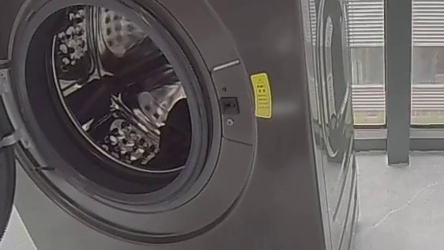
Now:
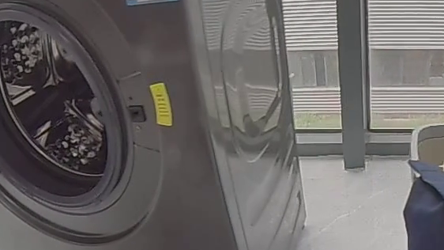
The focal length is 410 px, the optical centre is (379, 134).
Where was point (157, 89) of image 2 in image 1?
[258, 79]
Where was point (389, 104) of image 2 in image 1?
[429, 100]
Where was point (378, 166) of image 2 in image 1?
[421, 161]
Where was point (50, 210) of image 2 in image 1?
[110, 209]
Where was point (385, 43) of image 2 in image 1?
[427, 39]
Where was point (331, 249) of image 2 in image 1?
[387, 244]
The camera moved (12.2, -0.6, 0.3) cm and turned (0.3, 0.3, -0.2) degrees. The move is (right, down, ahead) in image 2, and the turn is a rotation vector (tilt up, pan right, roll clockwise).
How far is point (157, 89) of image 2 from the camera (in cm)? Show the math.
In image 1: (258, 79)
Lens distortion: too large to triangulate
Depth ≈ 44.5 cm
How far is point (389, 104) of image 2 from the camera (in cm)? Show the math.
In image 1: (429, 100)
Lens distortion: small
Corrected for the turn = (429, 100) rotated by (-0.3, -0.3, 0.2) degrees = (427, 102)
Parallax in x = 427 - 389 = 38 px
Pixels from centre = 427 - 379 = 48 px
Depth = (focal length × move right - pixels from centre × move ahead) / parallax = (410 × 12.2 - 48 × 0.3) / 38 = (5002 - 14.4) / 38 = 4987.6 / 38 = 131.3 cm
